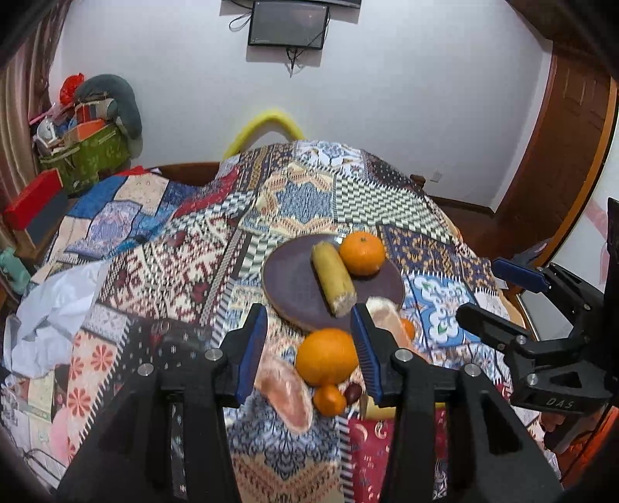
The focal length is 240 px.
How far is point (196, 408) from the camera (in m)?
0.05
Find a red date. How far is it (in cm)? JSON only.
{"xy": [353, 392], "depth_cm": 20.6}
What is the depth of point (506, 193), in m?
1.61
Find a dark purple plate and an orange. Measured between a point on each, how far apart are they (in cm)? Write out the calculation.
Dark purple plate: pixel (294, 282), depth: about 30.9 cm
Orange: pixel (363, 253), depth: about 31.6 cm
Offset in the image plane: about 9.9 cm
Depth offset = 31.6 - 30.9 = 0.7 cm
Total distance = sqrt(offset in the image plane^2 + depth offset^2) = sqrt(9.9^2 + 0.7^2) = 9.9 cm
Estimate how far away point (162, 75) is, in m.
0.90
